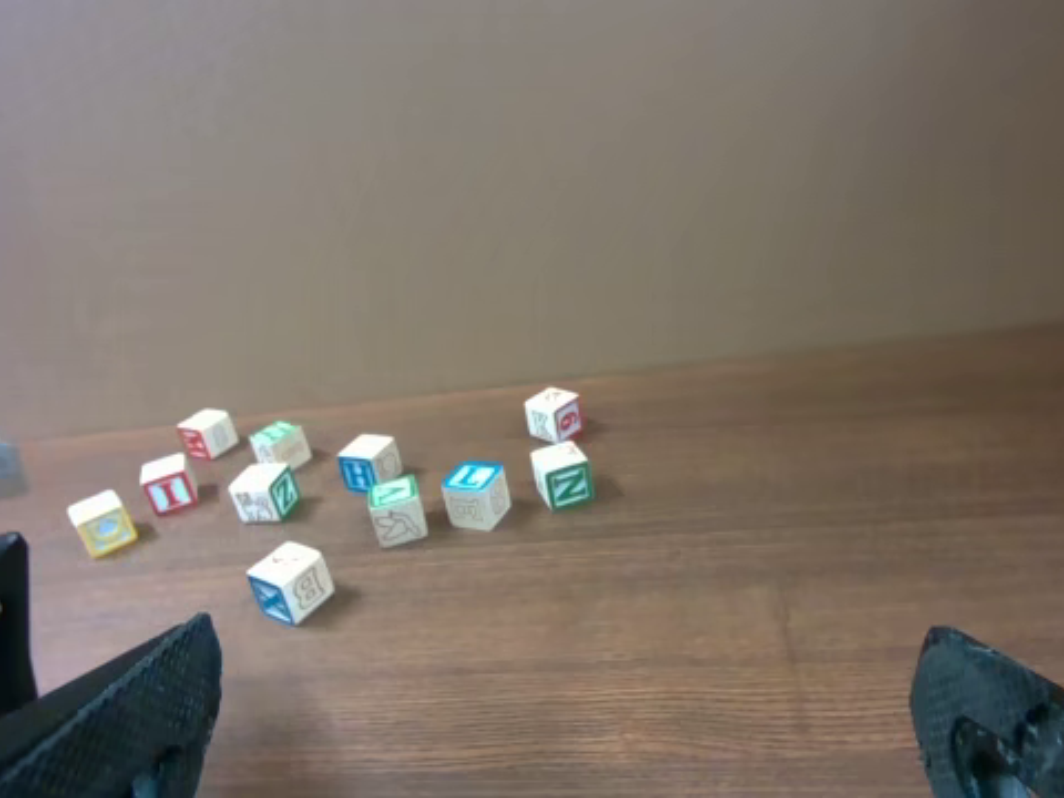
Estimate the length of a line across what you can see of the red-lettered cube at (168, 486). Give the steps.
Actual span ≈ 4.1 cm
Opposite edges: (159, 458), (177, 511)
Span in the image = √((177 - 159)² + (511 - 458)²) = 56 px
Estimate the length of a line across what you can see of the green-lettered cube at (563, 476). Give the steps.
Actual span ≈ 3.9 cm
Opposite edges: (556, 447), (571, 507)
Span in the image = √((571 - 556)² + (507 - 447)²) = 62 px
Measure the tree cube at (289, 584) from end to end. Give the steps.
Actual span ≈ 4.2 cm
Opposite edges: (259, 606), (322, 561)
Span in the image = √((322 - 259)² + (606 - 561)²) = 77 px
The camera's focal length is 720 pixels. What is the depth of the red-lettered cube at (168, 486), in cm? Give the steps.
Distance from the camera = focal length · actual span / span in the image = 720 · 4.1 / 56 = 52.7 cm
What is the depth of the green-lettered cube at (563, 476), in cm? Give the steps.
Distance from the camera = focal length · actual span / span in the image = 720 · 3.9 / 62 = 45.3 cm
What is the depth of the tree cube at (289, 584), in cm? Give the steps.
Distance from the camera = focal length · actual span / span in the image = 720 · 4.2 / 77 = 39.3 cm
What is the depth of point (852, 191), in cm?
55.5
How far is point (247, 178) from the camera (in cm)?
57.6
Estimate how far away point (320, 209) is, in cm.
58.5
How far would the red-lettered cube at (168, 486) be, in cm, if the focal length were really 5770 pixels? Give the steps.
Distance from the camera = focal length · actual span / span in the image = 5770 · 4.1 / 56 = 422.4 cm
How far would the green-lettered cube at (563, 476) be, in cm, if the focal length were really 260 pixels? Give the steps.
Distance from the camera = focal length · actual span / span in the image = 260 · 3.9 / 62 = 16.4 cm
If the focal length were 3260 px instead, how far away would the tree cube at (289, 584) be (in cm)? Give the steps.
Distance from the camera = focal length · actual span / span in the image = 3260 · 4.2 / 77 = 177.8 cm
